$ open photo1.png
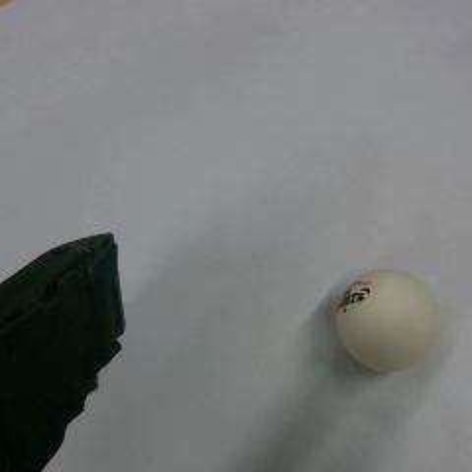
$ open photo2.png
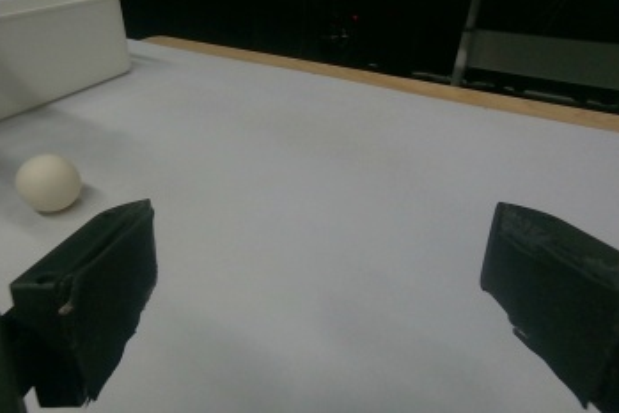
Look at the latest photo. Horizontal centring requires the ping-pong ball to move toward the right.
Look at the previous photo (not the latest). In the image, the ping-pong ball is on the right.
